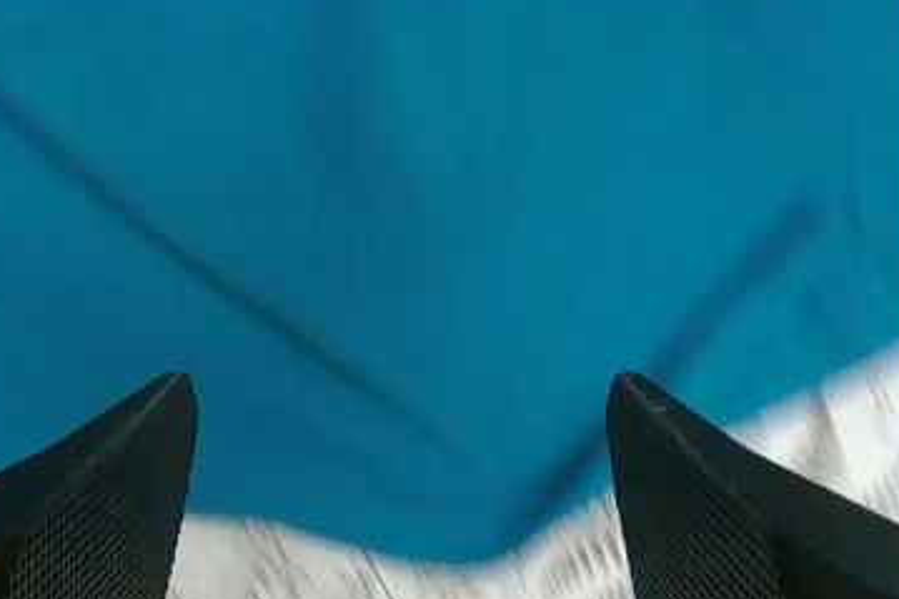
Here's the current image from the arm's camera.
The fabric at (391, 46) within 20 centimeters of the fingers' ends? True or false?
True.
